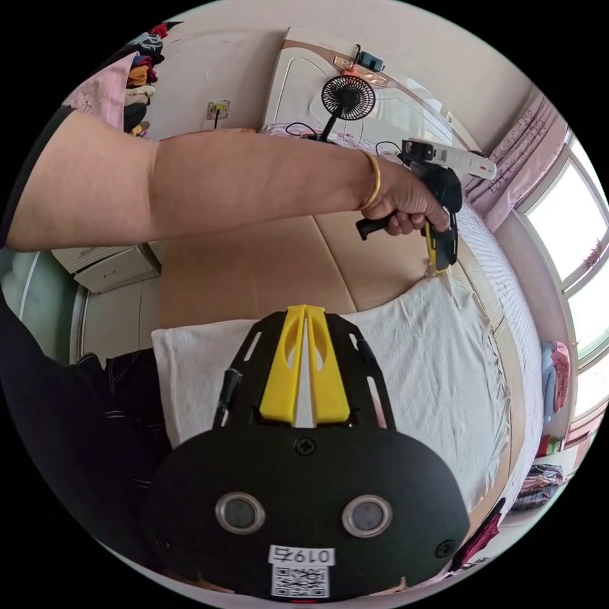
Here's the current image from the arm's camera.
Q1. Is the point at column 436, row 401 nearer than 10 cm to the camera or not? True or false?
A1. False

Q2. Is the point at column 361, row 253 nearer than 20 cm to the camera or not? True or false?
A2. False

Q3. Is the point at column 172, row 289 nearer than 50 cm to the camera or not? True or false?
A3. True

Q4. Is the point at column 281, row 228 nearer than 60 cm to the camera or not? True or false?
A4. True

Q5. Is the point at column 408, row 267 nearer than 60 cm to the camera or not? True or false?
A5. True

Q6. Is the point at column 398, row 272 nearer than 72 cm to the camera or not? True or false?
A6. True

